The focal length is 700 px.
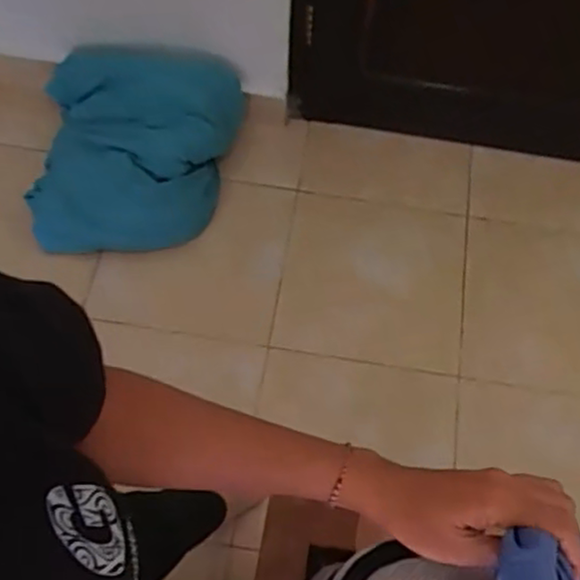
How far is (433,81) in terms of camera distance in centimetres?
151.2

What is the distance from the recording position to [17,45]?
5.422ft

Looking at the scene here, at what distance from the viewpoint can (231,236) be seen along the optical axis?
1.593 metres

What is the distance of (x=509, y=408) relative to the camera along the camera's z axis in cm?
131.9

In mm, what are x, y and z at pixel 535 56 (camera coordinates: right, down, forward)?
(505, -479, 1426)

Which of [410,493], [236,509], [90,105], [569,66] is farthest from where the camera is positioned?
[90,105]

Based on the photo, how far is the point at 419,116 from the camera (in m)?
1.599

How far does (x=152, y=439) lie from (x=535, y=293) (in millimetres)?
1163

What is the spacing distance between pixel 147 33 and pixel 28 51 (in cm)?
36.6

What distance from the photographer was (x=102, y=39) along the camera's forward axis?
152.5 centimetres

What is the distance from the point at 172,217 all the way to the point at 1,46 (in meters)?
0.660

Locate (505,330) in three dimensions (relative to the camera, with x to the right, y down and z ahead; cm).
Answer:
(44.5, 8.3, 142.8)

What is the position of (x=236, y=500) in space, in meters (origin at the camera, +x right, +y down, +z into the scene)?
(-0.093, 0.366, 1.209)

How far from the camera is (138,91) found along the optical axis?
1525 mm

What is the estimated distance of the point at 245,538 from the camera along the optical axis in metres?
1.207

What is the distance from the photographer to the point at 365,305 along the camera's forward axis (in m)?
1.512

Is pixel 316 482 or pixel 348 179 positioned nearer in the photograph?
pixel 316 482

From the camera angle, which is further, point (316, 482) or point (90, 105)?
point (90, 105)

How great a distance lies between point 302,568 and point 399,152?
1008 mm

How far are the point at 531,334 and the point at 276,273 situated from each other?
0.555 meters

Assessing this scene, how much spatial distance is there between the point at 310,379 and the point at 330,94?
65.8cm

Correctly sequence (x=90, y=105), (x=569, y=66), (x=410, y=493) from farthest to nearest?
1. (x=90, y=105)
2. (x=569, y=66)
3. (x=410, y=493)

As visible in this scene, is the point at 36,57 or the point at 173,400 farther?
the point at 36,57
